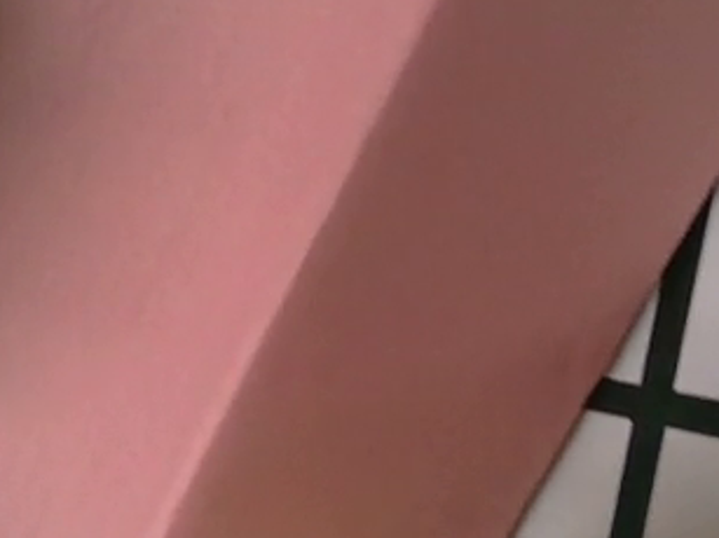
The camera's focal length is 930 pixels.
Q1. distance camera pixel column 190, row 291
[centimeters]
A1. 8.3 cm

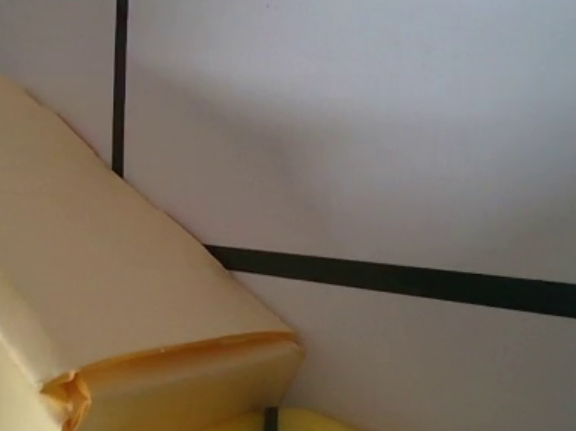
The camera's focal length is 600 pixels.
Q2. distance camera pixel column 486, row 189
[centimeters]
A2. 7.6 cm

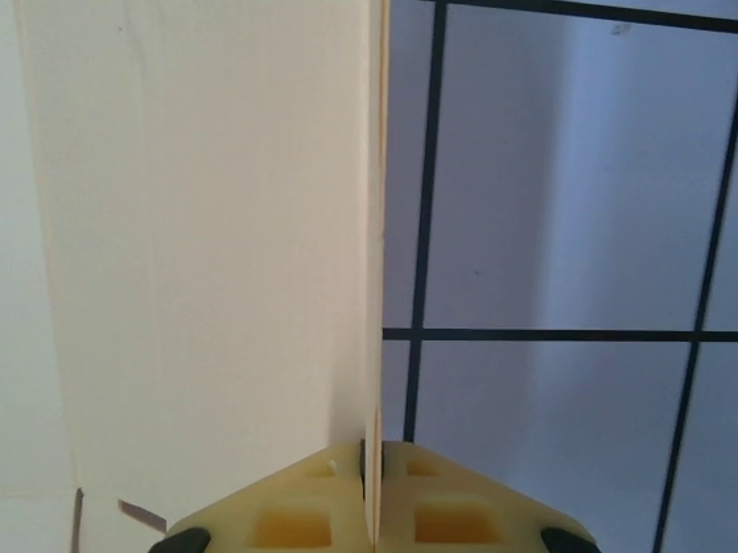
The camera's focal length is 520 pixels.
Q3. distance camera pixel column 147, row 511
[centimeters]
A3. 16.0 cm

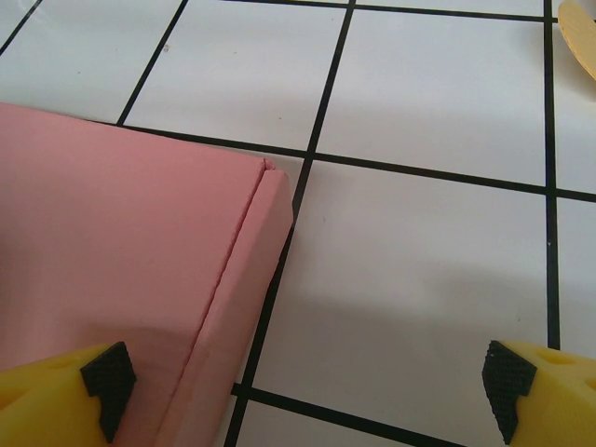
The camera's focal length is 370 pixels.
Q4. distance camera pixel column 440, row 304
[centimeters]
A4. 13.3 cm

